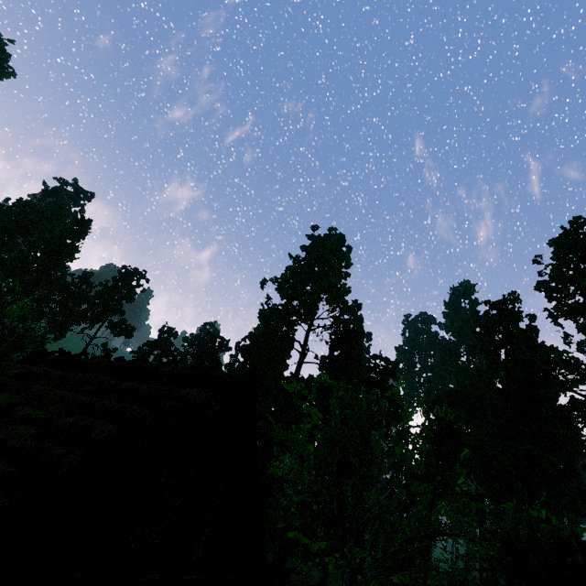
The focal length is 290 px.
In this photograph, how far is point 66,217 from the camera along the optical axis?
60.6 metres

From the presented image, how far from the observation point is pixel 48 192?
58.7m

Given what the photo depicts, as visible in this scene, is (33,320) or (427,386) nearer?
(33,320)

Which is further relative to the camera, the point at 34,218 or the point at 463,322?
the point at 463,322

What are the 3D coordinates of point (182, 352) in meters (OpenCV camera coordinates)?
(-22.79, 12.39, 60.53)

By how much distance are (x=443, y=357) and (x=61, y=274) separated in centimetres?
8188

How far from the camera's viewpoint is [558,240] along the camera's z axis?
36.8 metres

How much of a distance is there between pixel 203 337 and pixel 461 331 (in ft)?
203

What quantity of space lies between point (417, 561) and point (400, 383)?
182 inches

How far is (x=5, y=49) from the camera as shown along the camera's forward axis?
61281mm

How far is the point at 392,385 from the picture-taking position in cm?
4466

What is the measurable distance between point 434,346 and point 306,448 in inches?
3143

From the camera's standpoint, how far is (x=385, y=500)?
54062mm

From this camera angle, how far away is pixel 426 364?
74500mm

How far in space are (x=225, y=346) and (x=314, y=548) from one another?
49558mm

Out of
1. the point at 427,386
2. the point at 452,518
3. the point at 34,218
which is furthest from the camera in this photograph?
the point at 427,386

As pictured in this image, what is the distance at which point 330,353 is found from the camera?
43781mm

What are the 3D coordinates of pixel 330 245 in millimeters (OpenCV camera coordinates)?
(7404, -9415, 58500)

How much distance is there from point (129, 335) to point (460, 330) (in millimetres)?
74673

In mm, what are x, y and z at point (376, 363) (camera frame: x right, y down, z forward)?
(13385, 11337, 46812)

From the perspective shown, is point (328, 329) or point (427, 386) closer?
point (328, 329)

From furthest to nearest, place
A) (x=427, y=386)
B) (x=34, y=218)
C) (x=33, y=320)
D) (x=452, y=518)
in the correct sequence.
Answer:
(x=427, y=386) > (x=34, y=218) > (x=33, y=320) > (x=452, y=518)

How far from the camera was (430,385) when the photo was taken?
6588cm
